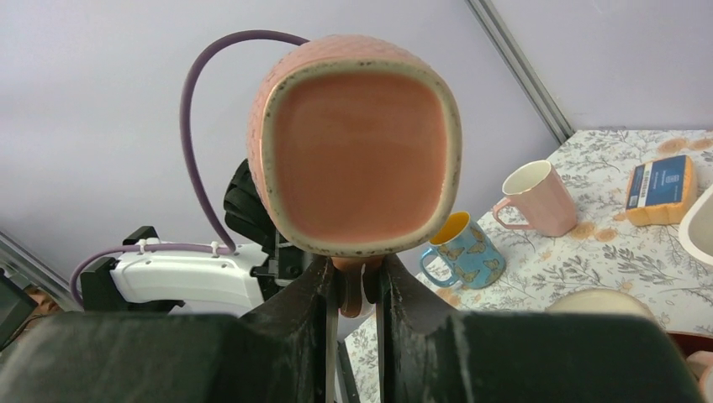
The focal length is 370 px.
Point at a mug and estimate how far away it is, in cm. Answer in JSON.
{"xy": [536, 192], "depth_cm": 55.1}
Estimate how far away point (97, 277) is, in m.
0.381
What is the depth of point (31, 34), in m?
0.635
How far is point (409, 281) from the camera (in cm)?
9.9
